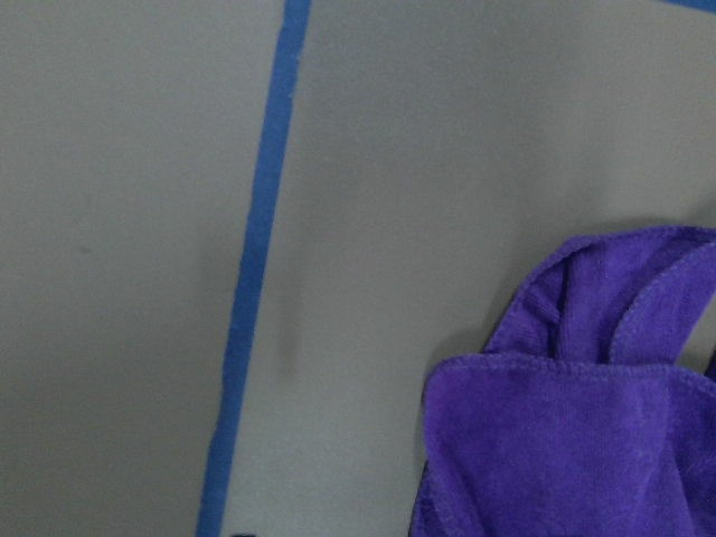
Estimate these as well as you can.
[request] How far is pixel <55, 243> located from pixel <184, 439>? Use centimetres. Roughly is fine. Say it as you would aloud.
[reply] nine centimetres
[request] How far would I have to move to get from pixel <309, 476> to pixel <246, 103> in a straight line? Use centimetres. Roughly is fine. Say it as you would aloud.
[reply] fifteen centimetres
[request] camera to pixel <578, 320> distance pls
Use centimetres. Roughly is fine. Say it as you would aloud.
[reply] twenty centimetres
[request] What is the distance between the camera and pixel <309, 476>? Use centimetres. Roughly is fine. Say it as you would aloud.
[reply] twenty-one centimetres
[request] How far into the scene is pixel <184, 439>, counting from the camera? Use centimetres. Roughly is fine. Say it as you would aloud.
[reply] twenty-one centimetres
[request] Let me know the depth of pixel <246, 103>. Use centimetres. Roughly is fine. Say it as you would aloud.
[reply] twenty centimetres
